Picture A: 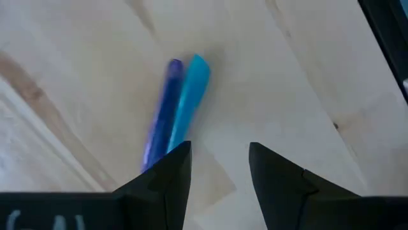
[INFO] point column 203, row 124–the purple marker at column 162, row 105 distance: 3 centimetres.
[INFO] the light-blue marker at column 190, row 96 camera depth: 14 centimetres.
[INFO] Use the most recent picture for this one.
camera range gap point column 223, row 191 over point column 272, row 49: 2 centimetres.
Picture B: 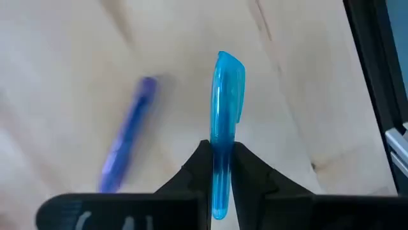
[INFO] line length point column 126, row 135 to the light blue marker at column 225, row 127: 7 centimetres.
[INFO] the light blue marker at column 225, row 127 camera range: 10 centimetres.
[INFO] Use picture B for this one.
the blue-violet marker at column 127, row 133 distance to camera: 14 centimetres.
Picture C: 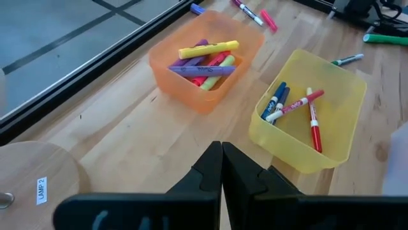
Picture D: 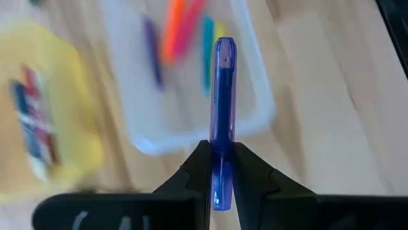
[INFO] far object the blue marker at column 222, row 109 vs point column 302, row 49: Point column 302, row 49.
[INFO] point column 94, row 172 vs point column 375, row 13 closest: Point column 375, row 13.
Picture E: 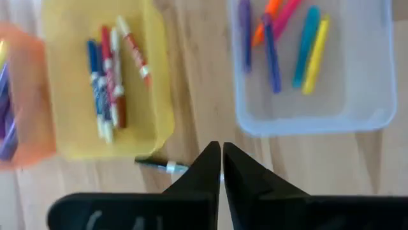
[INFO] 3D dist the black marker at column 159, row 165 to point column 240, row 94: 14 centimetres.
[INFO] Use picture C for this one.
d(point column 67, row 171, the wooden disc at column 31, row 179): 4 centimetres.
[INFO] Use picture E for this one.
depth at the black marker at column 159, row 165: 27 centimetres.
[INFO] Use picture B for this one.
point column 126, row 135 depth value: 14 centimetres.
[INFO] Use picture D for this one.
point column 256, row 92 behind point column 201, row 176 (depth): 16 centimetres.
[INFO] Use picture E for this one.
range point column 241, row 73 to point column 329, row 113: 11 centimetres.
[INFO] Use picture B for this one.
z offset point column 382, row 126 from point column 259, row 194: 8 centimetres.
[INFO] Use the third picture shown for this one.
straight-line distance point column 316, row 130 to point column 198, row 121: 19 centimetres.
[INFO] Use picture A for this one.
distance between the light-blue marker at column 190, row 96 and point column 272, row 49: 7 centimetres.
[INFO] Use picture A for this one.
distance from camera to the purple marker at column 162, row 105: 15 centimetres.
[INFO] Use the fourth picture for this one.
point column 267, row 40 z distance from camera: 22 centimetres.
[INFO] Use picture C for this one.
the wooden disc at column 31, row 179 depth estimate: 23 centimetres.
